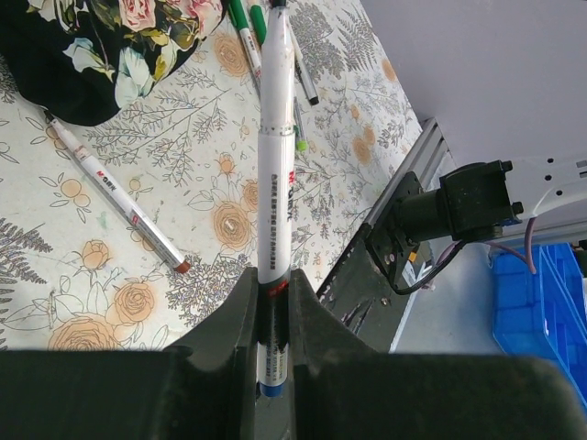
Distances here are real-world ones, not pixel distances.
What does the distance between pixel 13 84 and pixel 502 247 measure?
812mm

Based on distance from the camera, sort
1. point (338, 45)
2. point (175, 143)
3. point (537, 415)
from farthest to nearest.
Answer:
point (338, 45) > point (175, 143) > point (537, 415)

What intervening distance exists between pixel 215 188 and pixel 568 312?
88.0 cm

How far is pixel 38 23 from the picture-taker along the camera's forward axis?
0.213 meters

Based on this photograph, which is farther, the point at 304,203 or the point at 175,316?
the point at 304,203

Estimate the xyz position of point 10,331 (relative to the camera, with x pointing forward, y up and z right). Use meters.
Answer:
(0.201, -0.059, -0.150)

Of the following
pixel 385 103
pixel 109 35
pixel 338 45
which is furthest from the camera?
pixel 385 103

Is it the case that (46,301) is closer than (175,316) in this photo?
Yes

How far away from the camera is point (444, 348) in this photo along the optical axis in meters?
0.571

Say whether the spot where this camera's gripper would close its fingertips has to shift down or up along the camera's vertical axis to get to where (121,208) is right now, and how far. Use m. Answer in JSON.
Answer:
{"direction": "up", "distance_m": 0.029}

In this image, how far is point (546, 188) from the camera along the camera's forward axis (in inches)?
16.30

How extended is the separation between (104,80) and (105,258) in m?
0.109

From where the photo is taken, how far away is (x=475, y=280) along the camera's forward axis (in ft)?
2.382

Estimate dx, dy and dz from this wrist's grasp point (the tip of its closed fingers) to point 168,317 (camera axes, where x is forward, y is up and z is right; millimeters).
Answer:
(121, -47, -79)

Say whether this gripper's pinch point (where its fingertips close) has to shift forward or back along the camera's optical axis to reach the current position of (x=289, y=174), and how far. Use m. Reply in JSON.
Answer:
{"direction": "back", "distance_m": 0.043}

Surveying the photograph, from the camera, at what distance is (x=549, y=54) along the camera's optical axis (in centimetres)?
63.4

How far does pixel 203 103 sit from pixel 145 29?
77 mm

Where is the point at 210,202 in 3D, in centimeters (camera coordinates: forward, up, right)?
(32.1, 1.5, -6.8)

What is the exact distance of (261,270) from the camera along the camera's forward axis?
120mm

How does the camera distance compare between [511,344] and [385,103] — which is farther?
[511,344]

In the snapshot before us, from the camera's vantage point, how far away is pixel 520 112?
69.8 centimetres

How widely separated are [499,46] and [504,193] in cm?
35.5

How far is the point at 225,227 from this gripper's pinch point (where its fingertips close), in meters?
0.184

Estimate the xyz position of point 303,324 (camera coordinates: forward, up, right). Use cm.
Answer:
(8.9, -2.4, 0.2)

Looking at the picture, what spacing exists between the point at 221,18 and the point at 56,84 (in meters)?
0.175

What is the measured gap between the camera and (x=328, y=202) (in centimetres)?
44.5

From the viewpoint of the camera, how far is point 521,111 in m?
0.697
